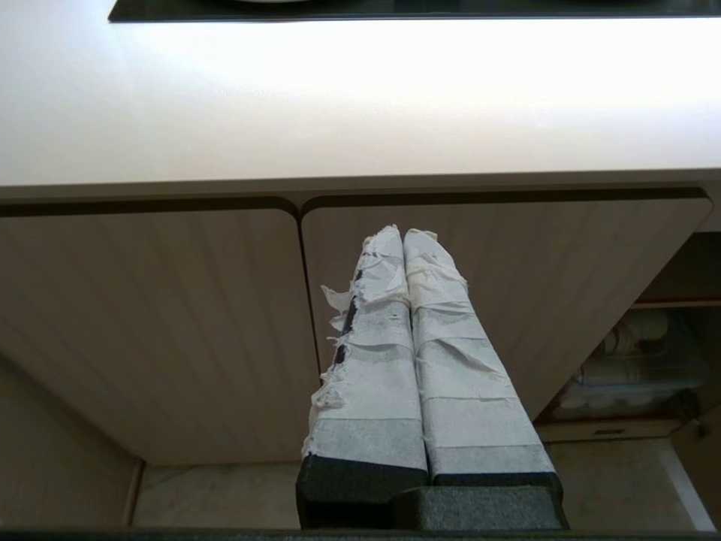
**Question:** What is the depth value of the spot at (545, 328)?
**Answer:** 0.650 metres.

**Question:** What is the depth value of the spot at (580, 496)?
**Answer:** 1.110 metres.

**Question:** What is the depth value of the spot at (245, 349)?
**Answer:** 0.652 metres.

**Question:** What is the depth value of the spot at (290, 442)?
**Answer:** 0.992 metres.

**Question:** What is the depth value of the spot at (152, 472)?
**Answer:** 1.116 metres.

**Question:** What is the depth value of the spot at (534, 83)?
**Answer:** 0.502 metres.

